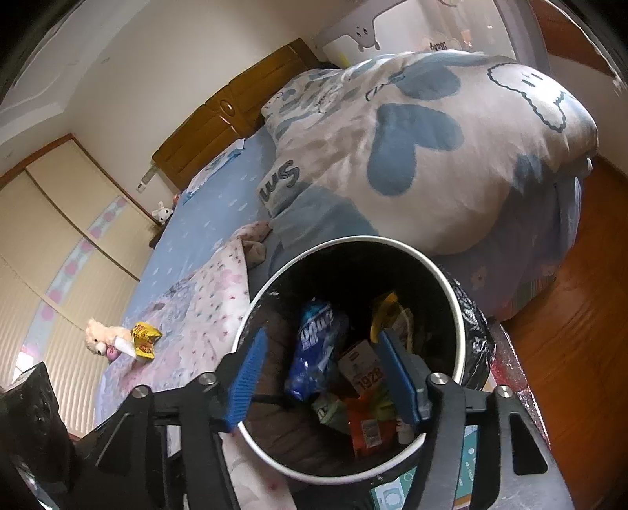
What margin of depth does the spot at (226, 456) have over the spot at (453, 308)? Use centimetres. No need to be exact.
Close to 3cm.
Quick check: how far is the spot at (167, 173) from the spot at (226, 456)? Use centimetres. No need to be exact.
~252cm
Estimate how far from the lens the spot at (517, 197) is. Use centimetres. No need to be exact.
Its depth is about 18cm.
